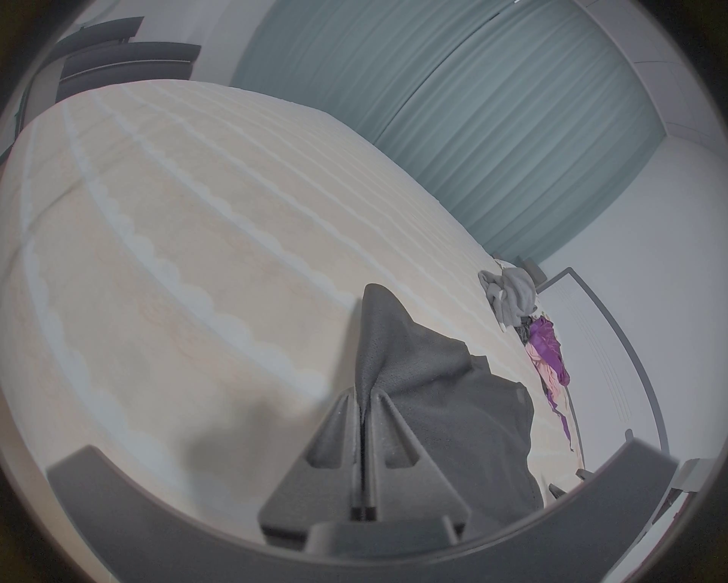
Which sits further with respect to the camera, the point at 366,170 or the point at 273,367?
the point at 366,170

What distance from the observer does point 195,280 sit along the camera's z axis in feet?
0.319

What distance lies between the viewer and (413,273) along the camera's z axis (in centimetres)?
27.3

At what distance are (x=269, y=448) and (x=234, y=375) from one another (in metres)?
0.041

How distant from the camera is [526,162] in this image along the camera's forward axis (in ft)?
3.241

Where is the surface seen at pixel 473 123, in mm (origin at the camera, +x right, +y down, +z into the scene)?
(750, -1147, 975)

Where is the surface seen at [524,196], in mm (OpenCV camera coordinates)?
(1219, -721, 1129)

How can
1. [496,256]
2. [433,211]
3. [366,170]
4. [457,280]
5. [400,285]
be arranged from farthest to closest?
[496,256]
[433,211]
[366,170]
[457,280]
[400,285]

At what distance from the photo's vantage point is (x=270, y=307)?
122 mm

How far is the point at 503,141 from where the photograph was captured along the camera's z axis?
970 millimetres

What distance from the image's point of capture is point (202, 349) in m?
0.083

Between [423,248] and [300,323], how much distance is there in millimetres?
301

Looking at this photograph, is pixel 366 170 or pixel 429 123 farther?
pixel 429 123

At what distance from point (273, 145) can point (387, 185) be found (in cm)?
33.8

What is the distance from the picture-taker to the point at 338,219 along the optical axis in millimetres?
234

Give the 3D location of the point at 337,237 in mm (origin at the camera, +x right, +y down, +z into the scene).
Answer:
(-28, -60, 212)

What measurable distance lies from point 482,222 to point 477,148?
1.846 ft

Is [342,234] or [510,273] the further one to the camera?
[510,273]

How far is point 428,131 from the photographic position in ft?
3.607

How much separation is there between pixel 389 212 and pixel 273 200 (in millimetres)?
241

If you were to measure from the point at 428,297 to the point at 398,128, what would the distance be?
4.846 feet

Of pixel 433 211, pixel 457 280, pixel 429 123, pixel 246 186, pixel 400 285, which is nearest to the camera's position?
pixel 246 186

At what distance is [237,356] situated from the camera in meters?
0.093
